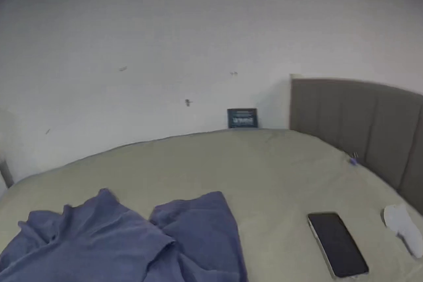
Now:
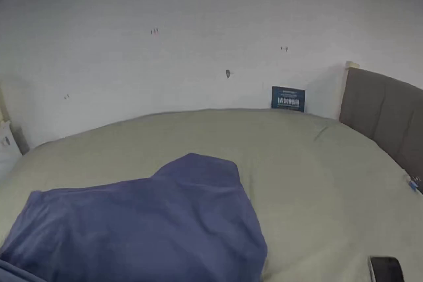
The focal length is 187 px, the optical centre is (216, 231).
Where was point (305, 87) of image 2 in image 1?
[256, 105]
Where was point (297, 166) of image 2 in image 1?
[243, 166]
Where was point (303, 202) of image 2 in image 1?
[246, 187]
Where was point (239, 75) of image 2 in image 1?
[197, 102]
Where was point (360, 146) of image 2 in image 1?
[303, 143]
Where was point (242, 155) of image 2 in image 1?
[198, 165]
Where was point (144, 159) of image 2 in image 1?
[120, 178]
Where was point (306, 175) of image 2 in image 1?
[250, 170]
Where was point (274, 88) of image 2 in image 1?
[229, 110]
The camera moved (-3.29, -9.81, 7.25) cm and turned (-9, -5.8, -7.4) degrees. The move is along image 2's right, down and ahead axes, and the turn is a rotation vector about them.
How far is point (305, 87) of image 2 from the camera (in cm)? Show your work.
Same point in image 1: (256, 105)
Lens distortion: too large to triangulate
Estimated depth ≈ 68.6 cm
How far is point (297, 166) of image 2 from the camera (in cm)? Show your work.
Same point in image 1: (243, 166)
Lens distortion: too large to triangulate
Estimated depth ≈ 38.7 cm
